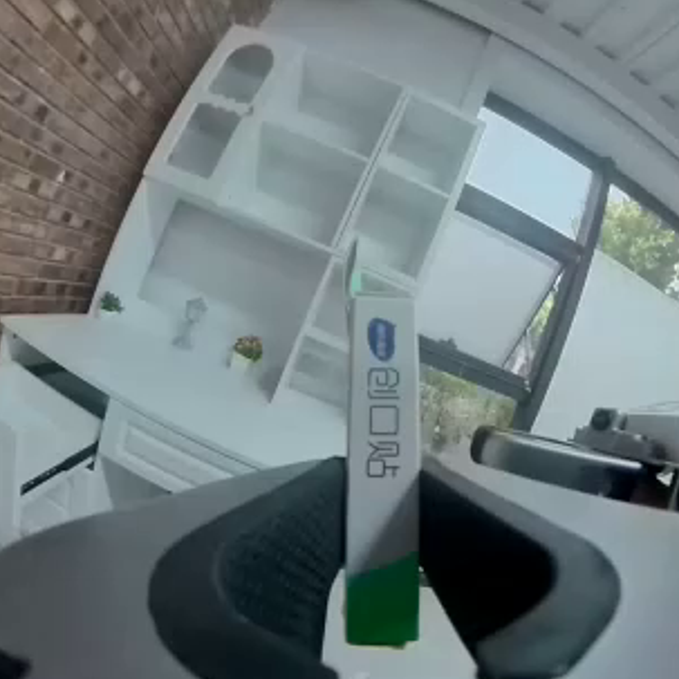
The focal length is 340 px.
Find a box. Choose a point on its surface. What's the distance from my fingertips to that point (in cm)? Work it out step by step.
Where the fingertips would meet: at (398, 452), depth ≈ 11.0 cm
Box: at (379, 435), depth ≈ 9.6 cm
Forward = object depth − fingertip depth = 9.6 − 11.0 = -1.4 cm
Right of the fingertips ≈ -0.7 cm
Down from the fingertips ≈ -1.2 cm
Straight-line distance = √(forward² + right² + down²) = √((-1.4)² + (-0.7)² + (-1.2)²) = 2.0 cm
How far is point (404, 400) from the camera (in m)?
0.098
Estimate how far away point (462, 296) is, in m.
1.822
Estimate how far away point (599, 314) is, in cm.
184.4
